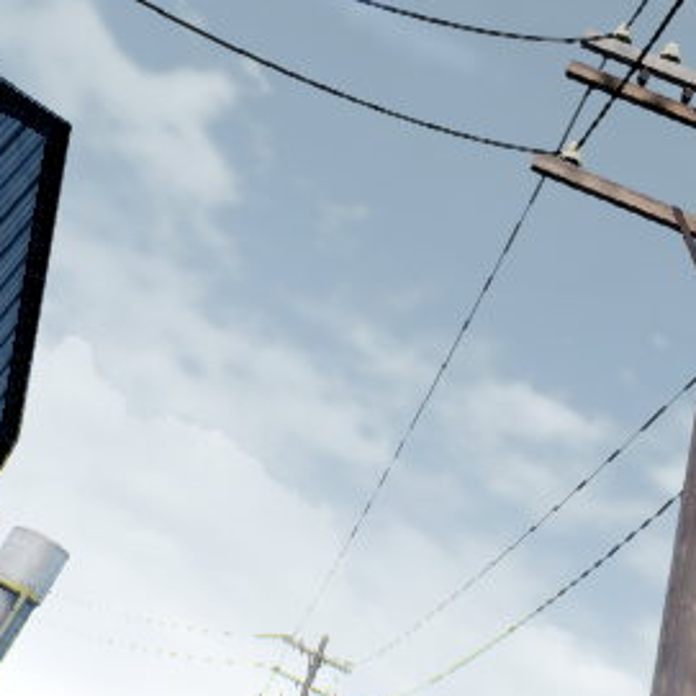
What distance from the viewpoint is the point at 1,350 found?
89.8 ft

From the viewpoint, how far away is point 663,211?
453 centimetres

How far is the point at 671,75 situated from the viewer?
465 centimetres

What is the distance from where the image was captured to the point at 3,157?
71.5 ft

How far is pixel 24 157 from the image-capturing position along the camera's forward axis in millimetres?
22773

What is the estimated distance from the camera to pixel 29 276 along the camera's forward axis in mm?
26658

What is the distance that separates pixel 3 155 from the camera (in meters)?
21.7

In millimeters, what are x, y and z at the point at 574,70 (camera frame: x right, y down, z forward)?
(1438, -1793, 4913)

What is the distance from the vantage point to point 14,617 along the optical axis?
5550 centimetres

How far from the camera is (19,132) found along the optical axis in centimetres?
2186
